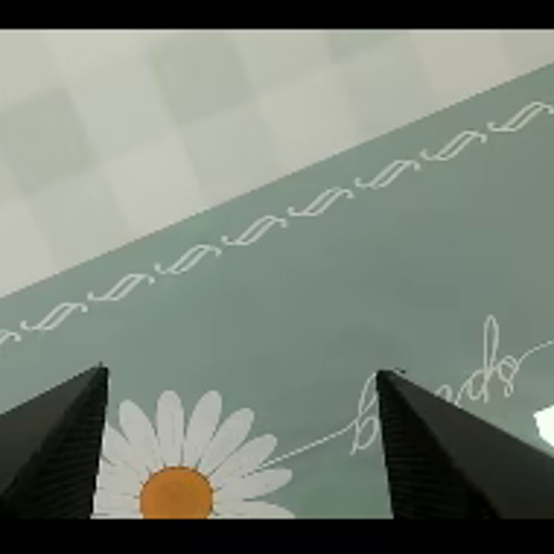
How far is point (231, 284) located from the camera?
0.34m

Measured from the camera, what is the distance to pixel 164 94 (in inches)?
12.60

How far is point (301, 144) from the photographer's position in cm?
33.2

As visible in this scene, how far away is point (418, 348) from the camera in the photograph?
0.36 metres

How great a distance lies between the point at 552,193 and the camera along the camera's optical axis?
0.35 m

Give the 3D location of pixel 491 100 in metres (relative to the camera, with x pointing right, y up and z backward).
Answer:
(0.102, 0.084, -0.339)

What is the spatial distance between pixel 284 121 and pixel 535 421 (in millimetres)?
205

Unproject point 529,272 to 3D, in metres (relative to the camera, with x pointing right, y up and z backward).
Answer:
(0.127, 0.002, -0.357)

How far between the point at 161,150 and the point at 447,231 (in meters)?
0.14

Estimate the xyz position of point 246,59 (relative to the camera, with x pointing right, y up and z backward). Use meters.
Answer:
(-0.014, 0.100, -0.322)

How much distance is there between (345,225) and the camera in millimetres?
342

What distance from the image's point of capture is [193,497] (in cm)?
35.7

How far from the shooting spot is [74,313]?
33.3cm

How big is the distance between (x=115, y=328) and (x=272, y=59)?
0.15 meters

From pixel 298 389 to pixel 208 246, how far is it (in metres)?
0.09

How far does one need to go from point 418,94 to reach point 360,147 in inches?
1.44

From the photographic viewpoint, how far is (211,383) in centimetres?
34.8

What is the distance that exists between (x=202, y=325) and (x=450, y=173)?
0.14 m
